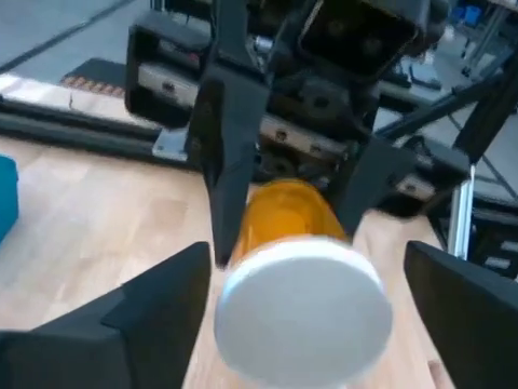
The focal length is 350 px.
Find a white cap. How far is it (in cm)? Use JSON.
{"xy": [302, 308], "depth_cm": 8.3}
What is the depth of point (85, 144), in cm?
48.5
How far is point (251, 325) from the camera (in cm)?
8.5
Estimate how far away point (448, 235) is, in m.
0.522
